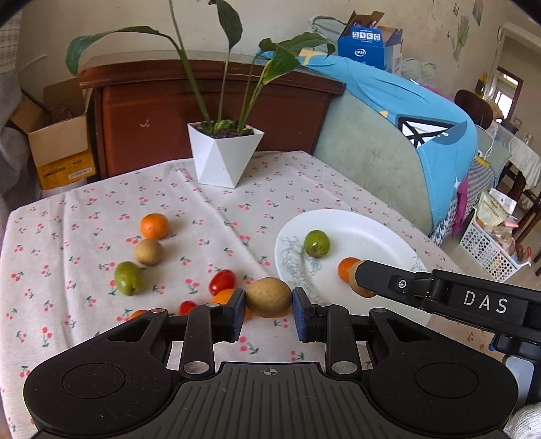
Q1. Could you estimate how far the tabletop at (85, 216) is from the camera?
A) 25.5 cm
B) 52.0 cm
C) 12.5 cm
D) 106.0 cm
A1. A

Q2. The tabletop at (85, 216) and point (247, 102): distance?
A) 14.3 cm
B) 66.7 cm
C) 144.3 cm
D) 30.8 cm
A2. D

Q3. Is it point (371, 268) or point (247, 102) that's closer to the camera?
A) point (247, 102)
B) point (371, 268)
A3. B

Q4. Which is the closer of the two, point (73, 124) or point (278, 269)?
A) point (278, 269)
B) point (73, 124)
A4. A

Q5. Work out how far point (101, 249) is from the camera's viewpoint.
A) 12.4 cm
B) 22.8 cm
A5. B

